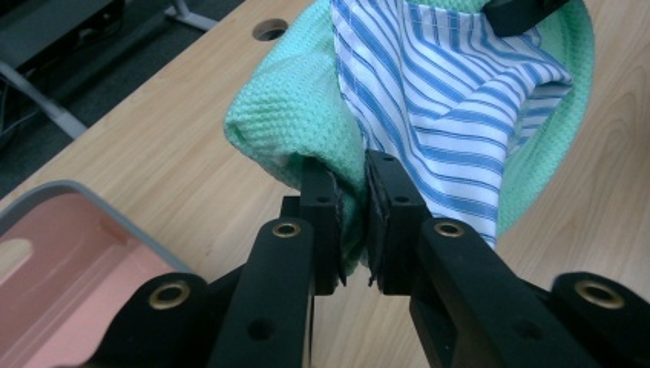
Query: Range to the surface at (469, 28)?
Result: Approximately 14.4cm
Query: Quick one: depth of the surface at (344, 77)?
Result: Approximately 11.6cm
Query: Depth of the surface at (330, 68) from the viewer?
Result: Approximately 11.6cm
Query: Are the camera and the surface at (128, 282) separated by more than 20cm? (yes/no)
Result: Yes
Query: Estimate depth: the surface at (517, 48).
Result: Approximately 15.3cm
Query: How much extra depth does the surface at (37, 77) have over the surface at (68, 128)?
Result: Approximately 23.0cm
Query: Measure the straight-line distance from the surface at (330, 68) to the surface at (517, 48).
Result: Approximately 9.7cm
